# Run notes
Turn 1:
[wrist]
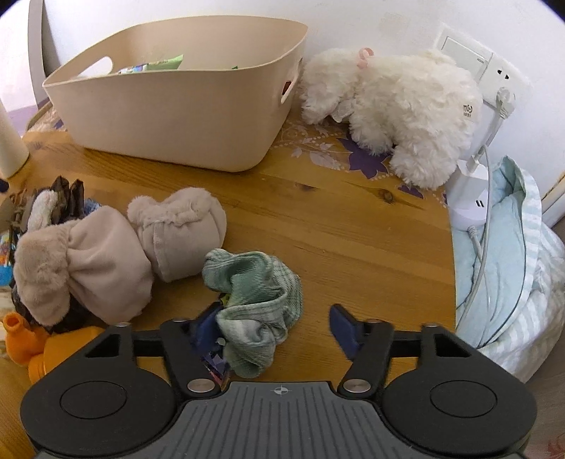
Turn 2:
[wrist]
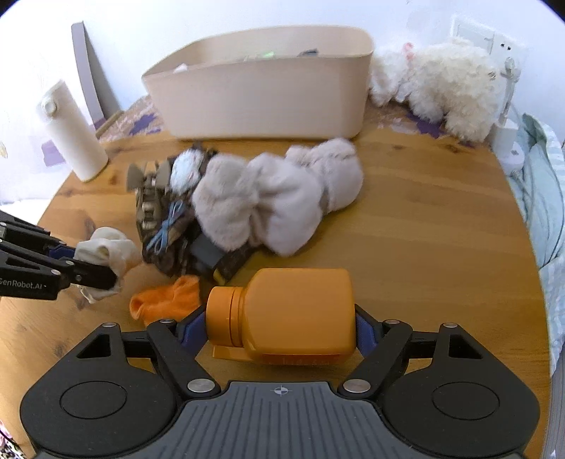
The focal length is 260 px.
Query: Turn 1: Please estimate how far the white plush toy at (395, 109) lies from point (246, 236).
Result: 20.0 centimetres
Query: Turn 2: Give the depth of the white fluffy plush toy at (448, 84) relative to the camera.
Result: 25.5 centimetres
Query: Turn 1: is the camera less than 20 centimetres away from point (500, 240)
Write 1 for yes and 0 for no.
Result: 0
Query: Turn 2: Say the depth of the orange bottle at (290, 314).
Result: 10.9 centimetres
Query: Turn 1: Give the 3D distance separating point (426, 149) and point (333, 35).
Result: 22.7 centimetres
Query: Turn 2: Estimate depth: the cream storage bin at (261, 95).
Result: 24.5 centimetres
